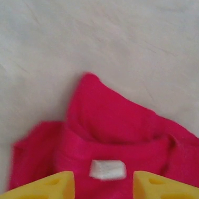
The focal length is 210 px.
Input: Which is closer: pixel column 148, row 118, pixel column 107, row 153?
Output: Pixel column 107, row 153 is the nearer one.
Input: Depth estimate for the label @ column 107, row 169, please.
Output: About 17.8 centimetres from the camera.
Input: distance camera pixel column 66, row 31
Output: 20.6 centimetres or so.
Input: Is pixel column 147, row 108 less than 20 centimetres from the camera? Yes or no?
Output: no
Input: please estimate depth for pixel column 131, row 192
Output: Roughly 18.9 centimetres.
Input: Estimate the true distance between the label @ column 107, row 169 and pixel column 107, row 153.
Output: ~1.4 centimetres
Input: Give me the depth of pixel column 57, row 189.
Output: 7.2 centimetres.
